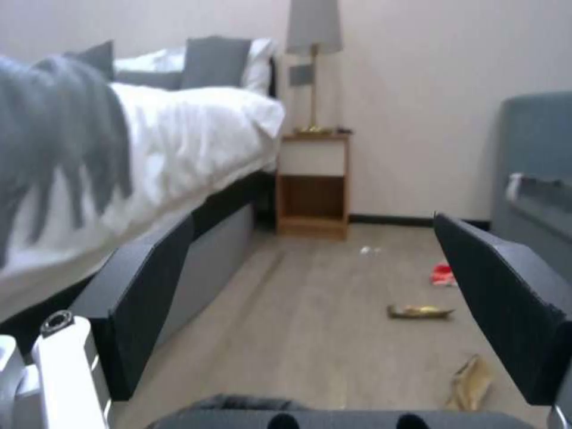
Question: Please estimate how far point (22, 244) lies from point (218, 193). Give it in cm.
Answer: 72.6

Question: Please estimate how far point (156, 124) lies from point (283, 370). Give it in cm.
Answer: 57.2

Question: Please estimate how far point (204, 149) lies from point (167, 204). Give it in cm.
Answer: 23.0

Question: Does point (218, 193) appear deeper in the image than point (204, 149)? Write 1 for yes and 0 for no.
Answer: 1

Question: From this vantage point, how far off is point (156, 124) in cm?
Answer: 72.5

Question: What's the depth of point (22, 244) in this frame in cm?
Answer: 43.4

